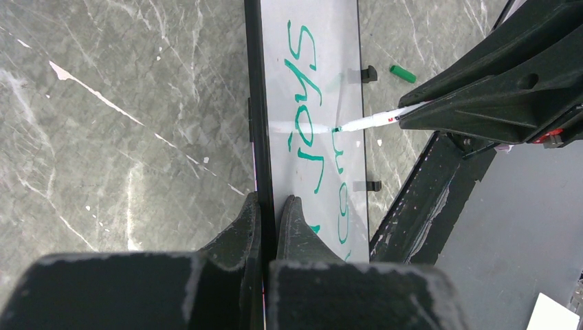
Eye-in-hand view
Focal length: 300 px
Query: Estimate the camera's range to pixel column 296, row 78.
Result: I'd estimate 15.6 cm.
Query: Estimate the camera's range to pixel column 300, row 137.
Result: I'd estimate 15.6 cm.
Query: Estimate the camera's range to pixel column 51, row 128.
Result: I'd estimate 28.8 cm.
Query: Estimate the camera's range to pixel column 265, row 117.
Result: I'd estimate 12.0 cm.
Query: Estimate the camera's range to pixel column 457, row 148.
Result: I'd estimate 48.3 cm.
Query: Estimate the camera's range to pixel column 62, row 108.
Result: I'd estimate 29.1 cm.
